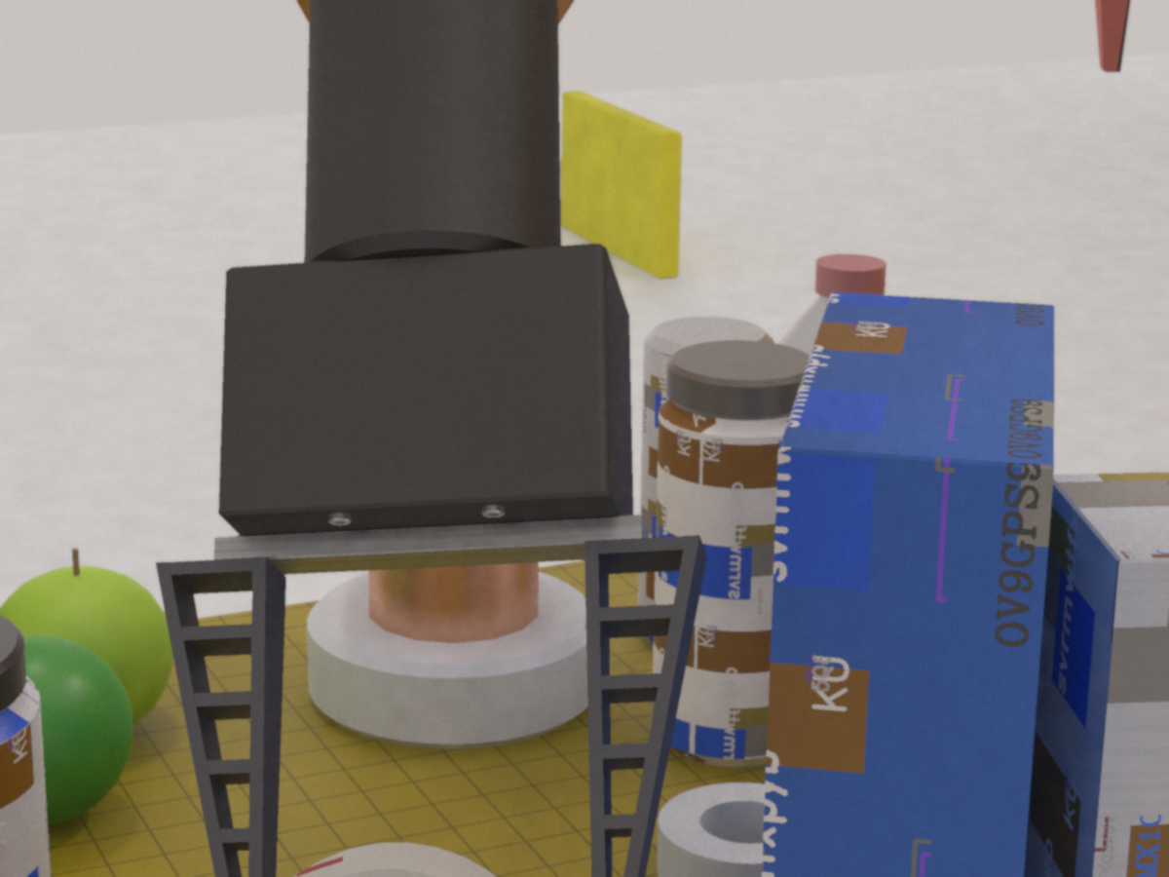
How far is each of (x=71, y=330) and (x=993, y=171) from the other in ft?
6.735

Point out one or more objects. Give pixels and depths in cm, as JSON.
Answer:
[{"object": "jar", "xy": [735, 527], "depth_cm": 90.8}]

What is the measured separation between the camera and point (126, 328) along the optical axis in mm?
3915

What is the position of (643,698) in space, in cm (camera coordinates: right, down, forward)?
(1.3, 5.7, 55.2)

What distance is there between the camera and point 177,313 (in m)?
4.005

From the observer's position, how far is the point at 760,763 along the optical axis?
945mm

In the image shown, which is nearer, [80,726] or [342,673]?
[80,726]

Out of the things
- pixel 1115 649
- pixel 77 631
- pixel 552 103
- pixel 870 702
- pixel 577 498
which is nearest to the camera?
pixel 577 498

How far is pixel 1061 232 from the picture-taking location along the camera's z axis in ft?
15.115

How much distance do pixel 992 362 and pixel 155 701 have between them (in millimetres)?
401

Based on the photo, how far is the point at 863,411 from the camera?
2.103 feet

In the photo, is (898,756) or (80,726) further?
(80,726)

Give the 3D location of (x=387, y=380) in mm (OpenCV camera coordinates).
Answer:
(-43, -13, 554)

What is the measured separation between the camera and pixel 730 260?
4.375 meters

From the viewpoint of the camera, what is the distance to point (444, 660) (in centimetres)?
94.8

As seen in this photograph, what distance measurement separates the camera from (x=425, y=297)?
0.558m

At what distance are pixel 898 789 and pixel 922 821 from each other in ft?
0.034

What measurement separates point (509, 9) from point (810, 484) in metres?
0.136
